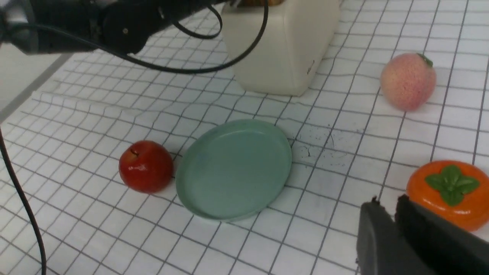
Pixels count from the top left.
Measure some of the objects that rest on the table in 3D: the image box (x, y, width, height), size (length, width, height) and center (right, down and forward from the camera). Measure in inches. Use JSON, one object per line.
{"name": "pink peach", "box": [381, 53, 55, 59], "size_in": [2.7, 2.2, 3.0], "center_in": [9.2, -2.7, 19.6]}
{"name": "red apple", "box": [119, 140, 54, 54], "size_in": [3.0, 2.2, 2.8], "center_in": [-5.9, 2.1, 21.8]}

